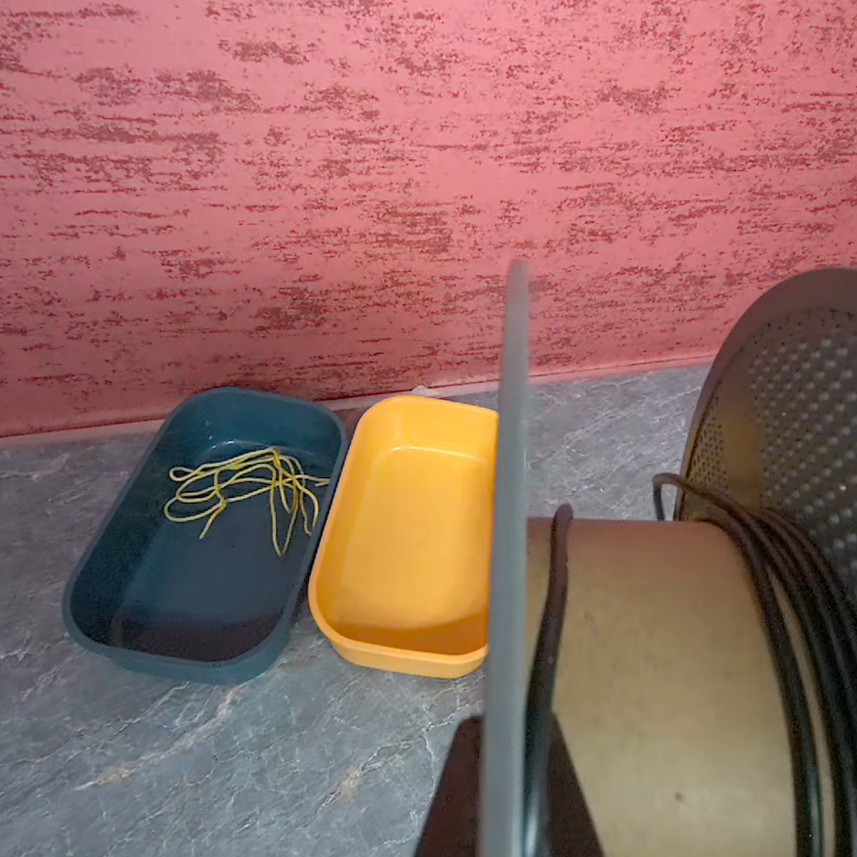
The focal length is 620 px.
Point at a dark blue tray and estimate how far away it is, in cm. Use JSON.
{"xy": [181, 604], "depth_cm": 51.4}
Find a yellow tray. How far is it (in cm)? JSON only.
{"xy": [399, 571], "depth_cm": 56.6}
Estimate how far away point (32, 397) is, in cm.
59.8
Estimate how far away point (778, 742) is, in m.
0.106
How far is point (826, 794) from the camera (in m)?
0.104
